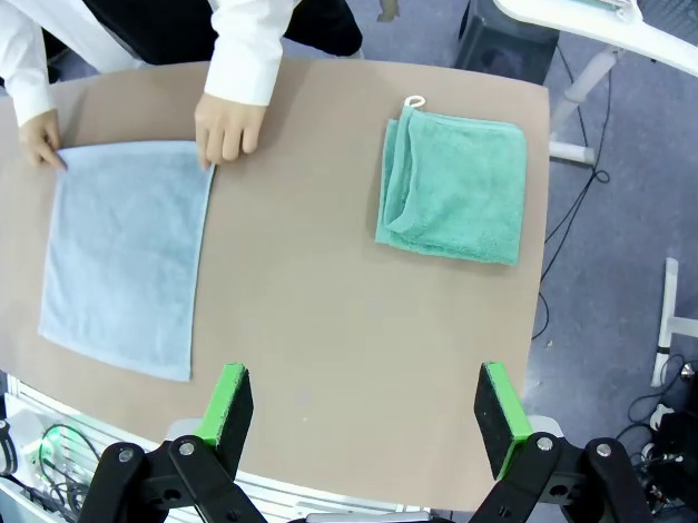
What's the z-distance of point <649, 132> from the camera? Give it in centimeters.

Point <649, 132> sits about 128.7 cm away.

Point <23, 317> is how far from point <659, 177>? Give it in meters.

It's about 2.064 m.

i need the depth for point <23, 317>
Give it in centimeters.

Around 58.3 cm.

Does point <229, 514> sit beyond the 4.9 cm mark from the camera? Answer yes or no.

yes

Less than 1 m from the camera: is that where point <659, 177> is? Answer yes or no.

no

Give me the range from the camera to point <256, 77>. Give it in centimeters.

44.1 cm or so.

